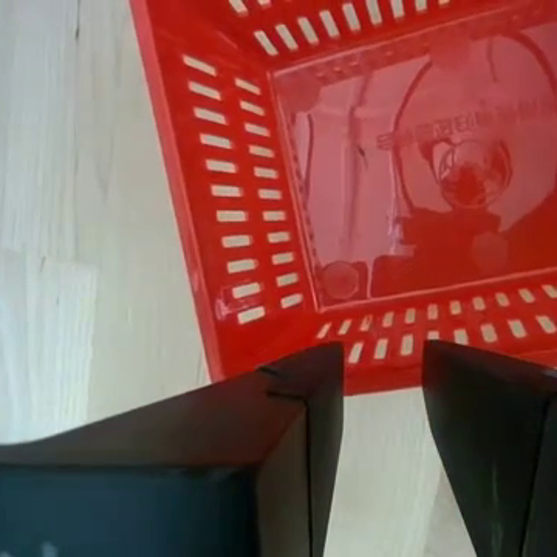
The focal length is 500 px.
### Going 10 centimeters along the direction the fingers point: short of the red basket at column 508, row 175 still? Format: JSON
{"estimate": false}

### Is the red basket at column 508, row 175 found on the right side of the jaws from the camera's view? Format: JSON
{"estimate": true}

